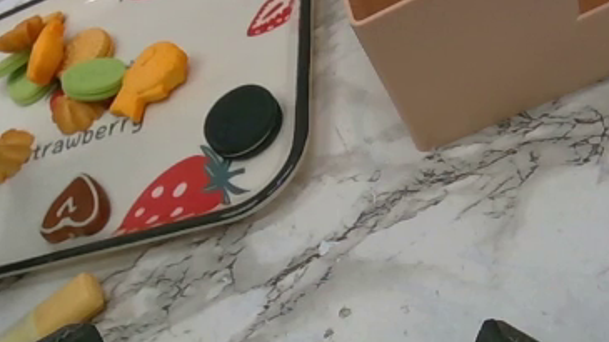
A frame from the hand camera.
One person says the brown heart cookie seen at 79,212 is left of the black round cookie seen at 242,124 in the camera view; another says right. Which word did the correct person use: left or right?
=> left
Measuring each object's horizontal distance from the right edge of the image, which is closer, the brown heart cookie seen at 79,212 or the black round cookie seen at 242,124?
=> the black round cookie
Cropping away the upper part of the picture bit by bit, which of the black round cookie seen at 242,124 or the brown heart cookie seen at 79,212 is the last to remain?
=> the brown heart cookie
